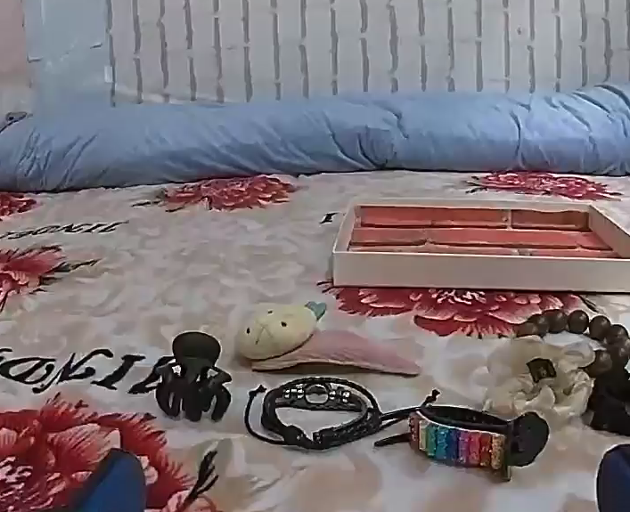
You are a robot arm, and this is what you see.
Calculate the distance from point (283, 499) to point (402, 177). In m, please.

0.854

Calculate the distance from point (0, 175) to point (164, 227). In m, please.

0.658

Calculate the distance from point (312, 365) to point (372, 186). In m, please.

0.624

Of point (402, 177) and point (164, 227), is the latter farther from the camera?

No

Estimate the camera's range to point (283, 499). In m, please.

0.251

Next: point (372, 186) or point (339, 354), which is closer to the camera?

point (339, 354)

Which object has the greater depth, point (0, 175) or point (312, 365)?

point (0, 175)

